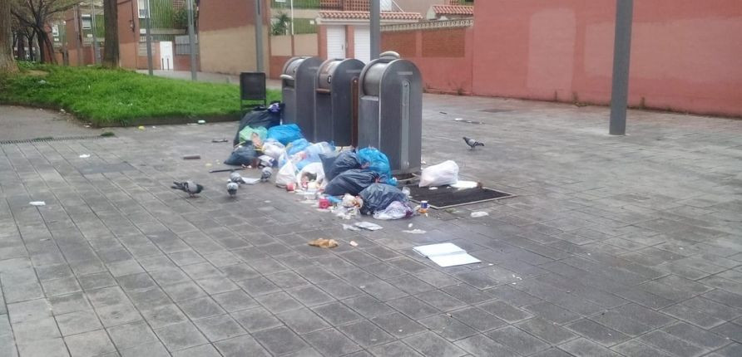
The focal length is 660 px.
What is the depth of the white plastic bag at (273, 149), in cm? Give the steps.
Edges: (263, 143), (285, 153)
True size ≈ 32.6 cm
Size in pixels = √((285 − 263)² + (153 − 143)²) = 24 px
Depth = focal length × true size ÷ size in pixels = 660 × 32.6 ÷ 24 = 896.5 cm
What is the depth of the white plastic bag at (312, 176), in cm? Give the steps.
Edges: (296, 175), (325, 175)
True size ≈ 33.2 cm
Size in pixels = 325 − 296 = 29 px
Depth = focal length × true size ÷ size in pixels = 660 × 33.2 ÷ 29 = 755.6 cm
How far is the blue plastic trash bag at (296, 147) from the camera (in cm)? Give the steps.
Edges: (286, 153), (310, 142)
True size ≈ 34.0 cm
Size in pixels = √((310 − 286)² + (153 − 142)²) = 26 px
Depth = focal length × true size ÷ size in pixels = 660 × 34.0 ÷ 26 = 863.1 cm
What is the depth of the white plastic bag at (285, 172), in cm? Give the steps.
Edges: (285, 162), (285, 186)
True size ≈ 27.7 cm
Size in pixels = 186 − 162 = 24 px
Depth = focal length × true size ÷ size in pixels = 660 × 27.7 ÷ 24 = 761.8 cm
